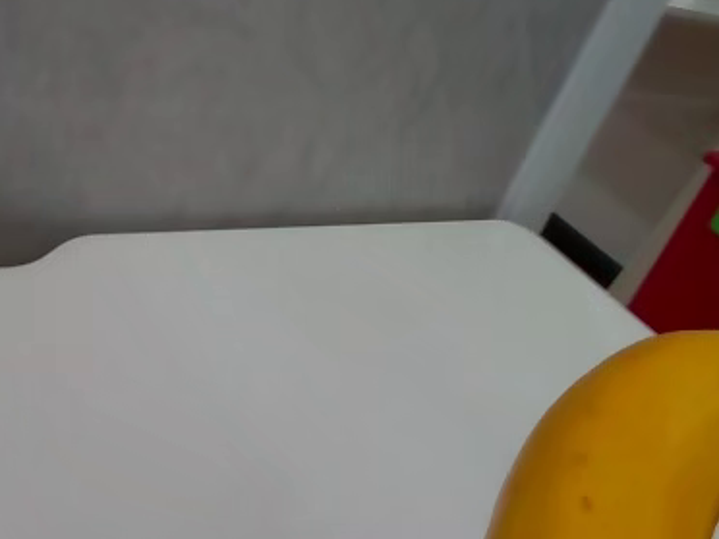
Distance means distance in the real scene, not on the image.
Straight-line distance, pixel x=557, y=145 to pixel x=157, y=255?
The actual distance between pixel x=557, y=145 and pixel x=157, y=255 is close to 30.1 centimeters.

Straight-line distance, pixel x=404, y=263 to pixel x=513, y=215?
The actual distance between pixel x=404, y=263 and pixel x=513, y=215 is close to 14.0 centimeters.

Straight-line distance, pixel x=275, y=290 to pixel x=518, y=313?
The actual distance between pixel x=275, y=290 and pixel x=518, y=313 is close to 15.7 centimeters.

